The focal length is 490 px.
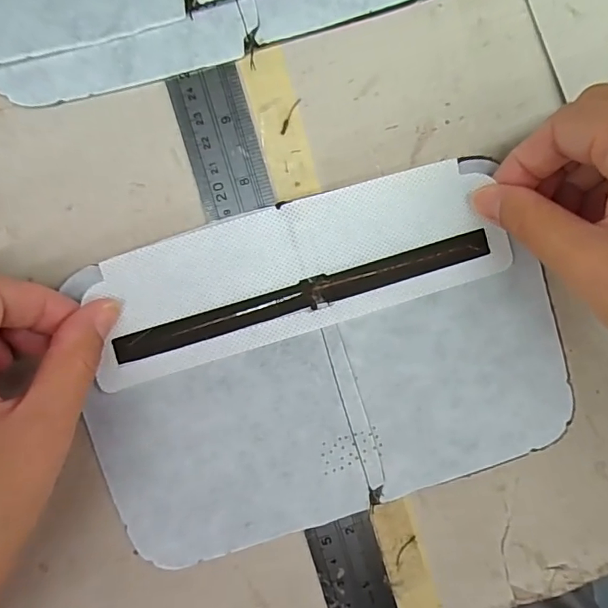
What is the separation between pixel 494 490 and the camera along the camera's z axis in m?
0.214

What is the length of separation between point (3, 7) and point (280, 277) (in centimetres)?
14.7

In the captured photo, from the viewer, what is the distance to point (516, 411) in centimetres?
21.3

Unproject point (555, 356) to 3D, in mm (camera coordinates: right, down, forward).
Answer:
(110, 23, 213)

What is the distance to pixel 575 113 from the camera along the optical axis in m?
0.166

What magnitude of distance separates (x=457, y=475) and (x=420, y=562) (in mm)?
42

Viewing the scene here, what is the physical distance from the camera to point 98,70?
193mm

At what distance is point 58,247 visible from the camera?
19.6 centimetres

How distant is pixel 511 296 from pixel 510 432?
0.059m

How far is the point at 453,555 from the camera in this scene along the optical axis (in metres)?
0.215

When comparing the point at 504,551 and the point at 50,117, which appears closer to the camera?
the point at 50,117

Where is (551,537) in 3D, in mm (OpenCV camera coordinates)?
(110, 104, 216)

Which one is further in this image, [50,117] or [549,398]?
[549,398]

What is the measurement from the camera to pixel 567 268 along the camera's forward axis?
16.4cm

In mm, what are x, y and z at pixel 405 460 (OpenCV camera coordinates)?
(44, 67, 209)

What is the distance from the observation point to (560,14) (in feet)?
0.667

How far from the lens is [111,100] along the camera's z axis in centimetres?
19.5

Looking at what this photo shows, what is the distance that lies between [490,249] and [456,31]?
9.2cm

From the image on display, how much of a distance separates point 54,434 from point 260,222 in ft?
0.352
